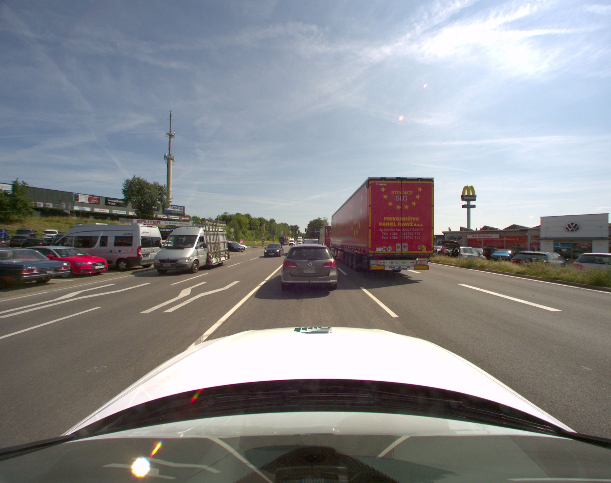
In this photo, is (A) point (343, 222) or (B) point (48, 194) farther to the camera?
(B) point (48, 194)

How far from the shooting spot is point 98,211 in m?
61.8

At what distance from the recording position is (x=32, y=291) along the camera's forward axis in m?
7.65

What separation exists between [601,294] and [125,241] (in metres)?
22.0

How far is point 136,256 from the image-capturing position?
13.0 meters

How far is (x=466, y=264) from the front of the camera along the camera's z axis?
13112mm

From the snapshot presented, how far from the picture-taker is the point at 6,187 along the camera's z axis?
5069 cm

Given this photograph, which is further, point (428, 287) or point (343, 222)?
point (343, 222)

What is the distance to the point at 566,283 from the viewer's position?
26.0 feet

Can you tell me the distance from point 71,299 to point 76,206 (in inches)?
3017

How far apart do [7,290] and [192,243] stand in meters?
6.93

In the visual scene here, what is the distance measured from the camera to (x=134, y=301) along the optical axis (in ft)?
20.4

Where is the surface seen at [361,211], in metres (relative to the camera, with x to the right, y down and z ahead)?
(2.24, -1.25, 9.98)

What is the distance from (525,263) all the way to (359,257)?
356 inches

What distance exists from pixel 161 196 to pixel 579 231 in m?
76.7

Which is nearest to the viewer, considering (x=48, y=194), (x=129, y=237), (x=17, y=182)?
(x=129, y=237)

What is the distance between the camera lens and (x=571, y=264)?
28.8 ft

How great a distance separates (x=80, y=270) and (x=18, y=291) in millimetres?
3515

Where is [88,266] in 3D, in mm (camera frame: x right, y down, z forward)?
(-10528, 1246, 10894)

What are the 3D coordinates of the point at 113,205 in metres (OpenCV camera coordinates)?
(-56.69, -9.91, 66.05)

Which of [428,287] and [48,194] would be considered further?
[48,194]

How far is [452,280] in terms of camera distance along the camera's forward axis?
8.92m

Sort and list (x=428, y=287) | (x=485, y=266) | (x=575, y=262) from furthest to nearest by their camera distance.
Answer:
(x=485, y=266) → (x=575, y=262) → (x=428, y=287)
